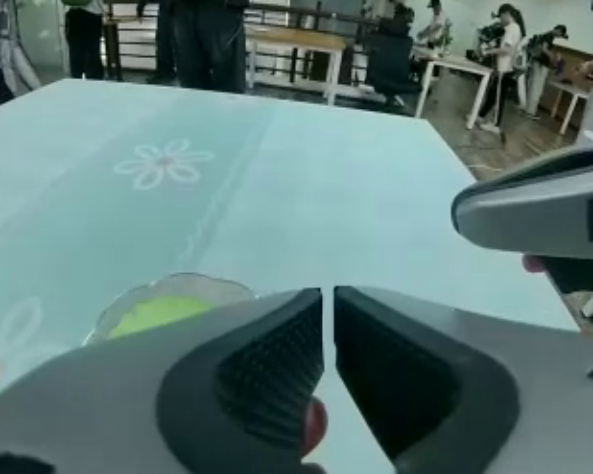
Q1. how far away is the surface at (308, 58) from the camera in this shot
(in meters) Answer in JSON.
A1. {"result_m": 3.240}

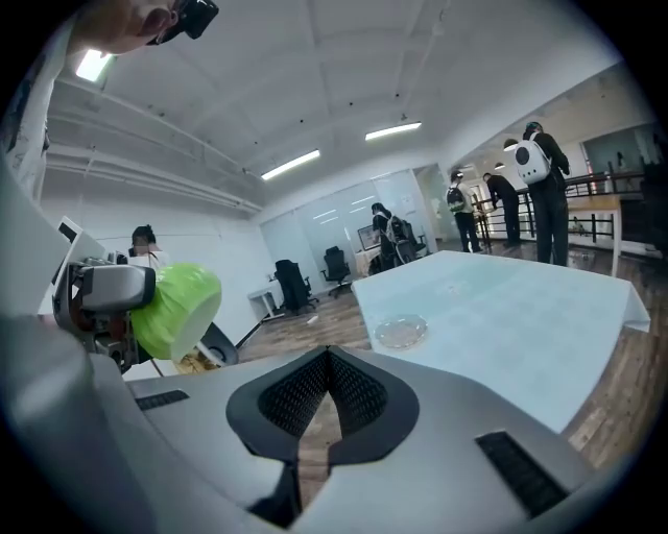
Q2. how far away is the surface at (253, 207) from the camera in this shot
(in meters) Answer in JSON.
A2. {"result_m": 3.462}

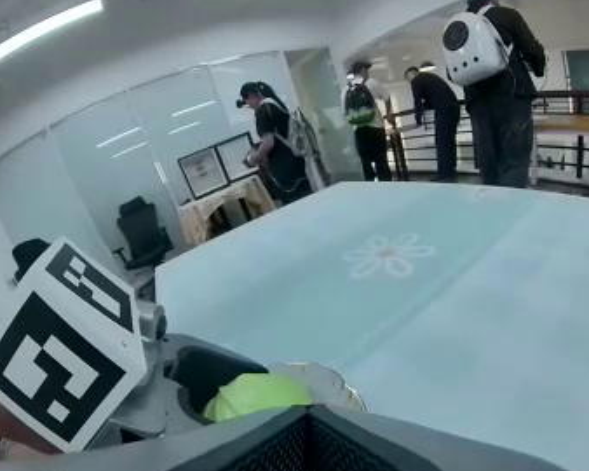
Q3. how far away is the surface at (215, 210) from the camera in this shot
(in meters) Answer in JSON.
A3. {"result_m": 2.934}

